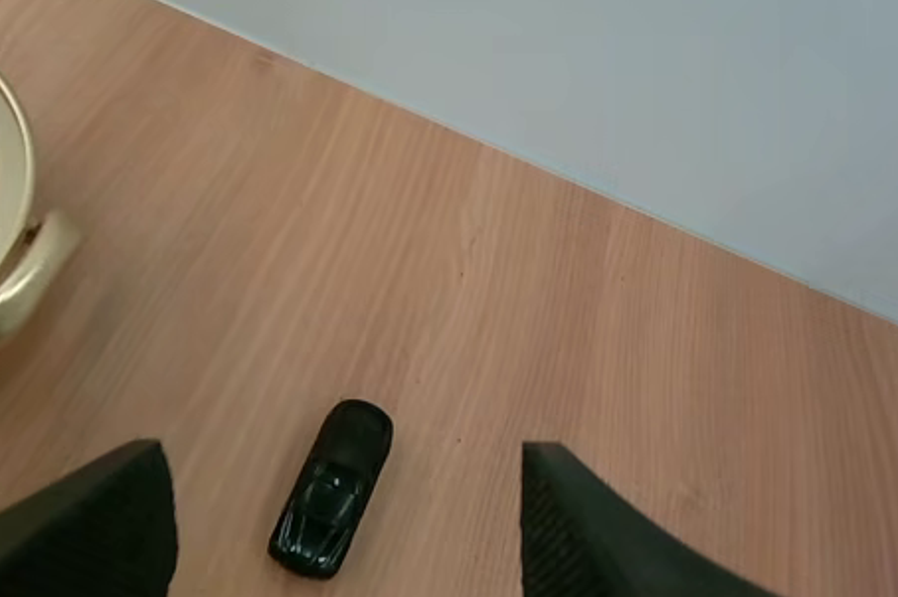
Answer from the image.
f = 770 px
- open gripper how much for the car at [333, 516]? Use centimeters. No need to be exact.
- roughly 3 centimeters
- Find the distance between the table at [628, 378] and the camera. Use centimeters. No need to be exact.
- roughly 38 centimeters
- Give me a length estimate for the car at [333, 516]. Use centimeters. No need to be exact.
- roughly 7 centimeters
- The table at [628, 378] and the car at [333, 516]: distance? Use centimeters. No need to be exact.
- roughly 17 centimeters
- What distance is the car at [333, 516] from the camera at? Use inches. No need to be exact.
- roughly 11 inches
